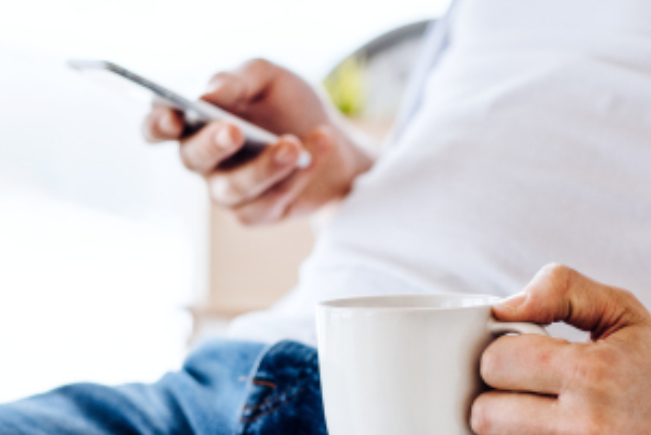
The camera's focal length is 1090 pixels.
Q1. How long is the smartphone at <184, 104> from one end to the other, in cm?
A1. 16.4 cm

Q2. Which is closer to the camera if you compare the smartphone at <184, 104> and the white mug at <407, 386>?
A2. The white mug

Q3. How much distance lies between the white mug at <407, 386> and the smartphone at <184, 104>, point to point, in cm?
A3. 27.7 cm

